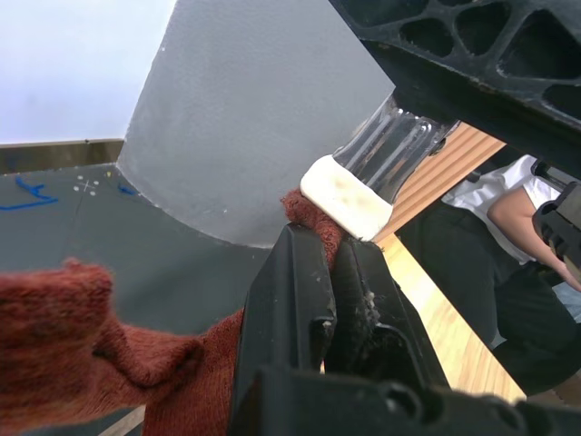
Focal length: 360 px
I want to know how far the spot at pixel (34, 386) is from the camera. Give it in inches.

2.4 in.

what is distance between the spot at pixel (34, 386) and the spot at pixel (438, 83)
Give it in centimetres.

9.0 cm.

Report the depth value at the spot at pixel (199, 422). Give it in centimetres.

8.0 cm.

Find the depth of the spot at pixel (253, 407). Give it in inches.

1.8 in.

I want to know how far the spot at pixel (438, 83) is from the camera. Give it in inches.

2.6 in.

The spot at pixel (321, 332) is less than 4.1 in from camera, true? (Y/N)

Y.

